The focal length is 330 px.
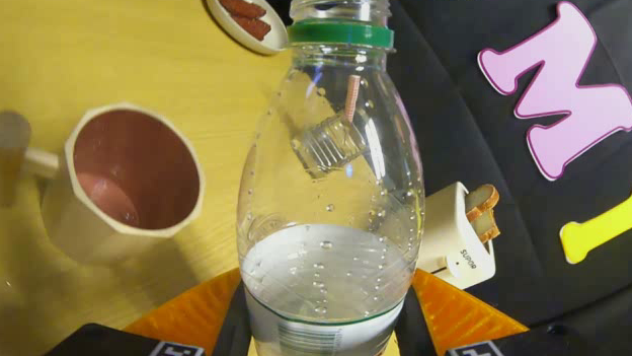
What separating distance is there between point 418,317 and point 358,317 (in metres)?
0.023

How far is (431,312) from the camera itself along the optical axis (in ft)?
0.345

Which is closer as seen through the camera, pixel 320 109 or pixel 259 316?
pixel 320 109

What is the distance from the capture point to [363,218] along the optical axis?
92 mm

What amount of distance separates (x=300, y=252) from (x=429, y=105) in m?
0.625

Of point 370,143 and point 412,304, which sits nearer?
point 370,143

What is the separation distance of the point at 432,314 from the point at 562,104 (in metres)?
0.655

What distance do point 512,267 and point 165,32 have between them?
0.887 meters

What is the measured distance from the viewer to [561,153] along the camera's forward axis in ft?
1.815

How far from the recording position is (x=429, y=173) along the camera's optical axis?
68.3cm

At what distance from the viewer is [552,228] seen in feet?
1.994

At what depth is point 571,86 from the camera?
50.2 cm

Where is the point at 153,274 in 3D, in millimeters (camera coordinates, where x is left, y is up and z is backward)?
(124, -88, -225)

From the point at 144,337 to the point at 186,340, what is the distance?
15 millimetres

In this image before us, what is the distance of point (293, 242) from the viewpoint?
0.310ft

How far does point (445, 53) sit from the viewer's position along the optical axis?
59.0cm

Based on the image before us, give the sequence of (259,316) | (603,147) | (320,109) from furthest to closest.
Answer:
(603,147) > (259,316) > (320,109)

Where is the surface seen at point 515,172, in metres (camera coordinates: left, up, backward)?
(-0.414, 0.000, -0.607)

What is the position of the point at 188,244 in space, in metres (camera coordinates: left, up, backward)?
(0.107, -0.067, -0.263)

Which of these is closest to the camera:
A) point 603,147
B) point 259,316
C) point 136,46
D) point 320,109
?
point 320,109

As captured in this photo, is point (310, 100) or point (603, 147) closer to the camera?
point (310, 100)

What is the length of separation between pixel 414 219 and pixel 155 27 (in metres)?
0.463

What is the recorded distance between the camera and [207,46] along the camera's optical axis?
458mm
